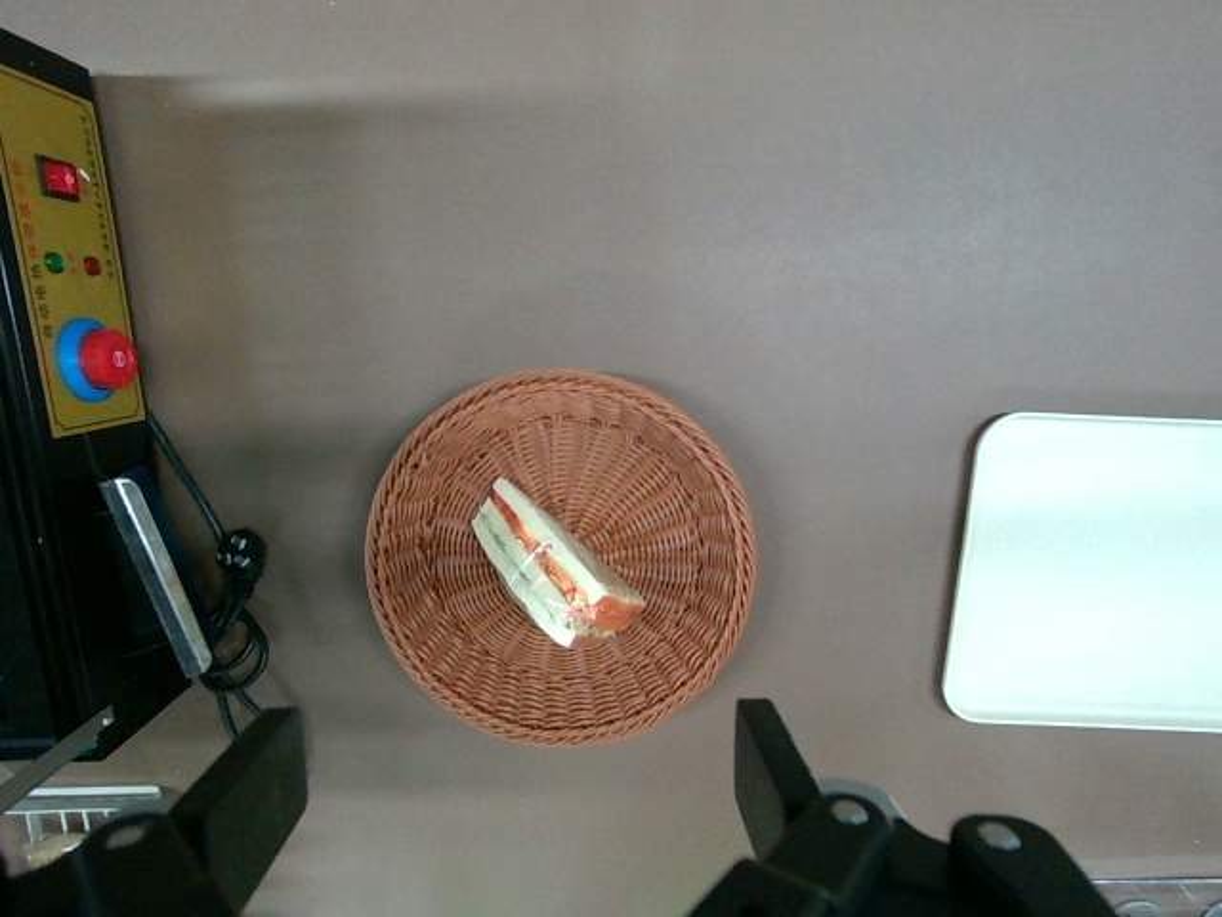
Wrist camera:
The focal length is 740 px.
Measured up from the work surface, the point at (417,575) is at 21 millimeters.
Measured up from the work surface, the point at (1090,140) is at 0 millimeters.
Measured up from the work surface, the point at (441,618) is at 16 millimeters.
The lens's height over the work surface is 589 millimeters.
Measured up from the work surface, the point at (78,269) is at 65 millimeters.
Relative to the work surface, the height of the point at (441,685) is 51 millimeters.
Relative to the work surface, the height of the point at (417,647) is 44 millimeters.
